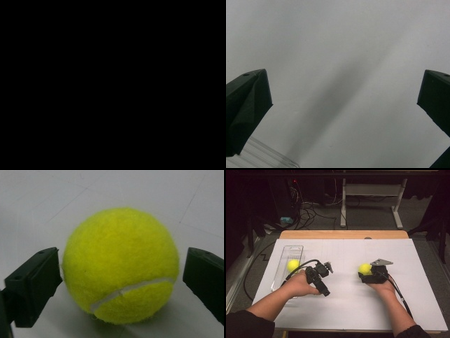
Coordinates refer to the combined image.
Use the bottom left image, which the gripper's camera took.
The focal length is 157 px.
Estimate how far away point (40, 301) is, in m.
0.071
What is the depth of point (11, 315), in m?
0.061
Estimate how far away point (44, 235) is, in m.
0.158
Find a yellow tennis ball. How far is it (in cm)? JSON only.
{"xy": [120, 264], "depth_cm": 6.9}
